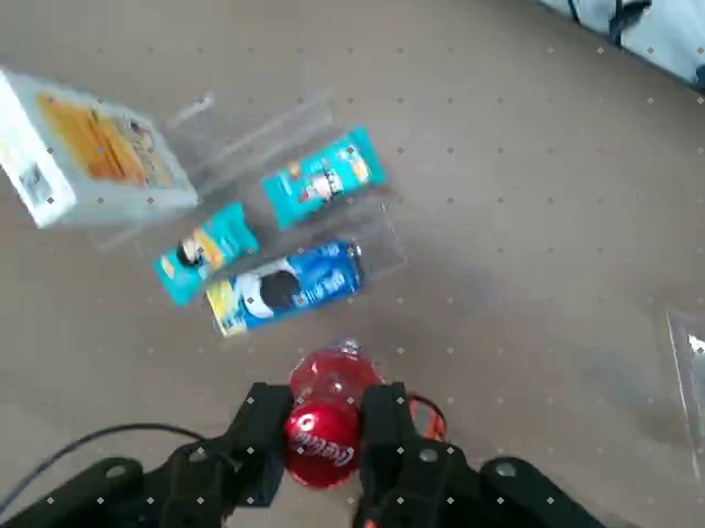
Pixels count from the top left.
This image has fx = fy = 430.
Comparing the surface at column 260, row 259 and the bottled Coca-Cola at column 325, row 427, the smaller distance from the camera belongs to the bottled Coca-Cola at column 325, row 427.
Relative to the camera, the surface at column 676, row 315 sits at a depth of 0.511 metres.
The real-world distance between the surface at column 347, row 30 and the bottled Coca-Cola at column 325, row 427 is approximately 0.522 metres.
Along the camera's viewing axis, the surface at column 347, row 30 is 0.519 metres out.
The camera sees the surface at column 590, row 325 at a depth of 0.529 metres.
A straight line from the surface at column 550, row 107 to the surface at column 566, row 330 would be 0.273 metres long.
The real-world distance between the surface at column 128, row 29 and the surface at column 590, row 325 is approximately 0.713 metres.
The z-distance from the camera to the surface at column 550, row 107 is 0.498 metres.
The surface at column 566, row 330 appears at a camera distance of 0.534 metres.
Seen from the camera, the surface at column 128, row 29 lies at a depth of 0.561 metres.
